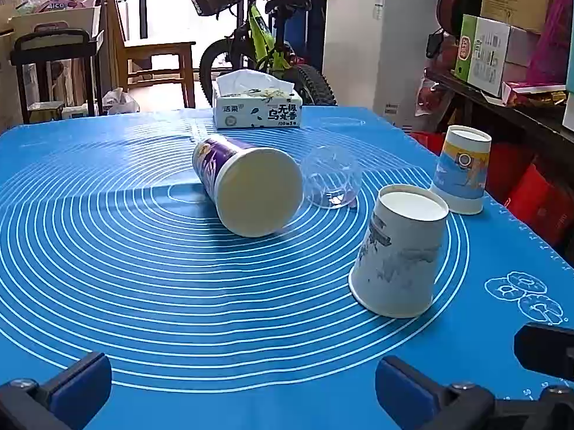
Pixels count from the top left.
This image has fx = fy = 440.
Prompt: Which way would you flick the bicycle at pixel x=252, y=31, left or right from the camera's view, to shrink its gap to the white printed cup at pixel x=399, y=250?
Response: right

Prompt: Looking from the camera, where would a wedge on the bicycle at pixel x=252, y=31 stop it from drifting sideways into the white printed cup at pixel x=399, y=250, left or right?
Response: right

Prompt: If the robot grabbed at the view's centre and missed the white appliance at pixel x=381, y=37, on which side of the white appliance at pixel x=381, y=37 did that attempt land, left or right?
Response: left

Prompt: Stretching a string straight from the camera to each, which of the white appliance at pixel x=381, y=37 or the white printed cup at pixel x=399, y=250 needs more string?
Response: the white appliance

